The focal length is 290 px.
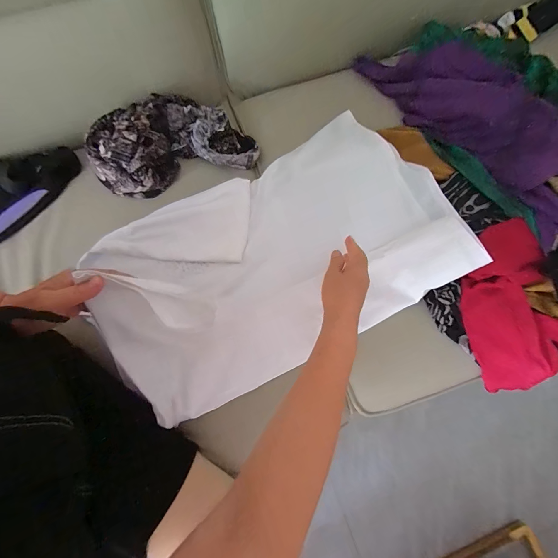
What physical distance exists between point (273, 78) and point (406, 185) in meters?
0.380

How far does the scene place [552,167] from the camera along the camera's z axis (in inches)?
17.09

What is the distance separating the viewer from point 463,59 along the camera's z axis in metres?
0.540

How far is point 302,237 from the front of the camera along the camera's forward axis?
0.507m

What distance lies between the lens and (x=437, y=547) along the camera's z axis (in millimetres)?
737

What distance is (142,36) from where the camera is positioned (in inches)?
19.56

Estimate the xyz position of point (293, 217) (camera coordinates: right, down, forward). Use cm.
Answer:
(2.6, -11.0, 51.4)

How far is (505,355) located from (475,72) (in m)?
0.505

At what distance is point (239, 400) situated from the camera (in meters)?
0.472

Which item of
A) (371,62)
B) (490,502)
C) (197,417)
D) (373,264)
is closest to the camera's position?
(197,417)

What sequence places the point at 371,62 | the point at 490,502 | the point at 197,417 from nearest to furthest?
the point at 197,417 < the point at 371,62 < the point at 490,502

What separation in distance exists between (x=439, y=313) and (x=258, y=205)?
1.190ft

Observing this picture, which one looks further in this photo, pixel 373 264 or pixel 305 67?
pixel 305 67

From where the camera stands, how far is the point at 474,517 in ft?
2.438

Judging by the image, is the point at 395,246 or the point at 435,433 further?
the point at 435,433

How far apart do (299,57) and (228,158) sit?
0.292 metres

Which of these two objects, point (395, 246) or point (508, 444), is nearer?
point (395, 246)

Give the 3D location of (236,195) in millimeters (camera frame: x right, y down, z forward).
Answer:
(-79, -154, 534)

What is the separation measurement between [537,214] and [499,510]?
0.759 m

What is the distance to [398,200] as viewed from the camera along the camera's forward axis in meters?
0.502

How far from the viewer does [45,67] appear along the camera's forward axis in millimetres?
495

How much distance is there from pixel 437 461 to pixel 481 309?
0.490 metres

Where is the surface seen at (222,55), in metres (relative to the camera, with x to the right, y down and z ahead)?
(-0.110, -0.437, 0.564)
